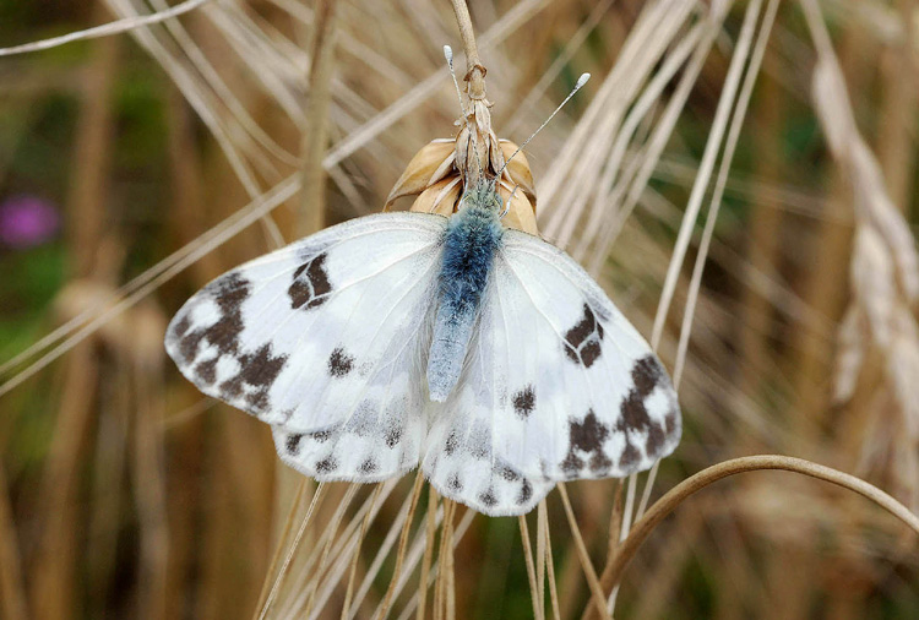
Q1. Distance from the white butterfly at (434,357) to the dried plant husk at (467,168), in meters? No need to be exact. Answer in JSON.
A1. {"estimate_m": 0.02}

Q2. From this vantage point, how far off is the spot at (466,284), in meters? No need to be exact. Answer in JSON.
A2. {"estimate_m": 0.12}

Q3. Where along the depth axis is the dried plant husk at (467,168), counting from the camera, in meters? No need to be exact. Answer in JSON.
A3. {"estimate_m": 0.11}

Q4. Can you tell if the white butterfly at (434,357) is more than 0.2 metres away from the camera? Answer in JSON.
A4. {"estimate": false}

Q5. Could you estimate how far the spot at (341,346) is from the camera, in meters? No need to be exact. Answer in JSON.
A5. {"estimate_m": 0.12}

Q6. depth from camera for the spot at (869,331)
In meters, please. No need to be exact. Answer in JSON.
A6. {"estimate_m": 0.14}

